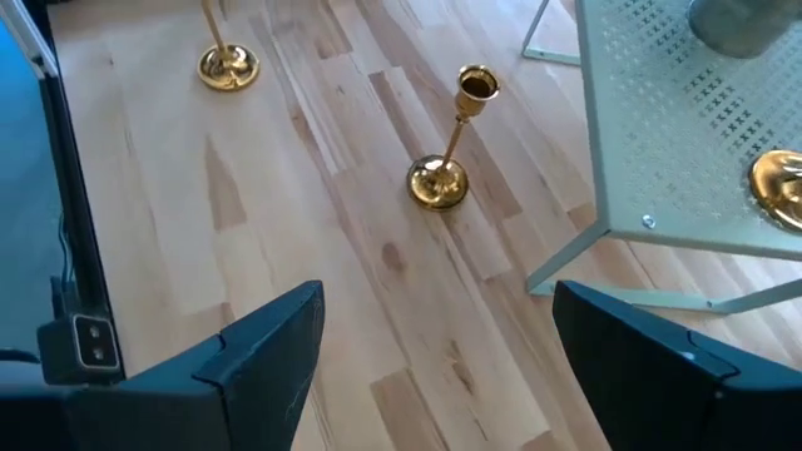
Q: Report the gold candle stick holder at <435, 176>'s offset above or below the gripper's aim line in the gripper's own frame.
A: down by 4.5 centimetres
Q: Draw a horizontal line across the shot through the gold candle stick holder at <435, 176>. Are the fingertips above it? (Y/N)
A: N
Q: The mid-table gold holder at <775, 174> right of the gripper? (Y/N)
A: Y
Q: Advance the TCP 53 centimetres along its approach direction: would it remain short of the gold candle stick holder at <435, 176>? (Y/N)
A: N
